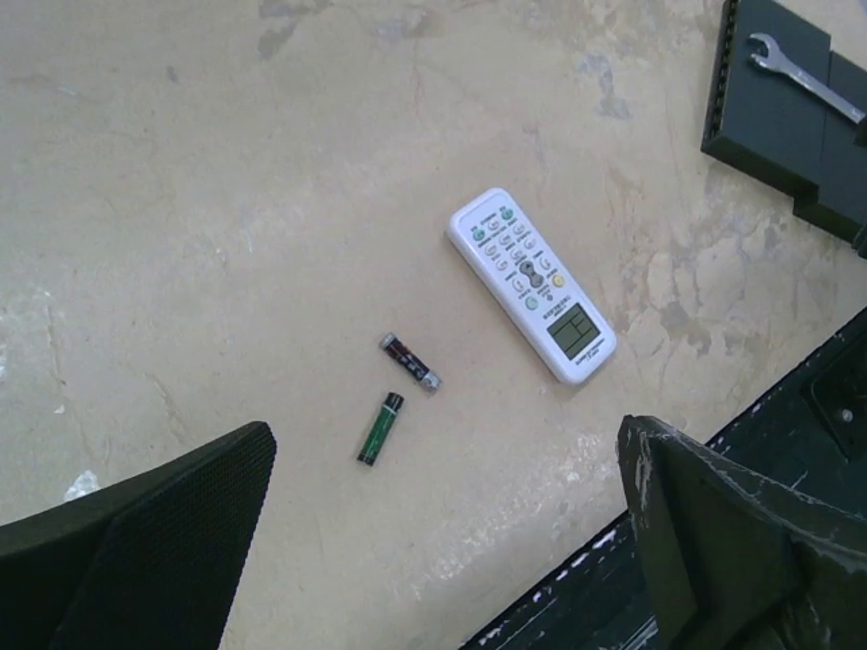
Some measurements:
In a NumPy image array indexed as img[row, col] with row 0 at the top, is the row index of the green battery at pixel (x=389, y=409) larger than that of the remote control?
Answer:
Yes
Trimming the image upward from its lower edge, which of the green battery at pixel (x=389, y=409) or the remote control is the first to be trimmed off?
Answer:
The green battery
